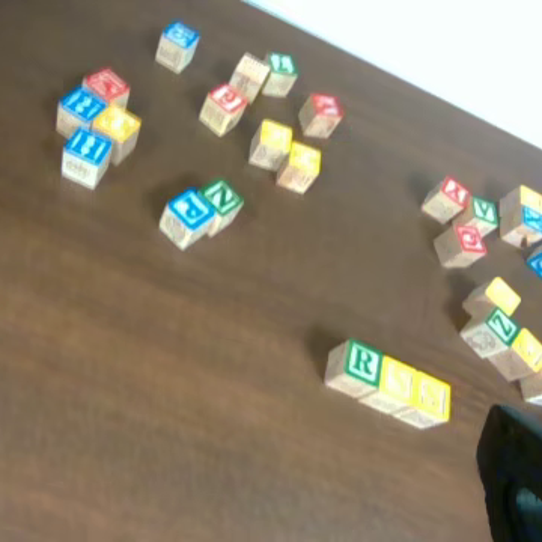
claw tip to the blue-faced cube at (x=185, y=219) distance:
29.6 centimetres
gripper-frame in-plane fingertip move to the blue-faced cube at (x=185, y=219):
left by 1.8 centimetres / down by 5.8 centimetres
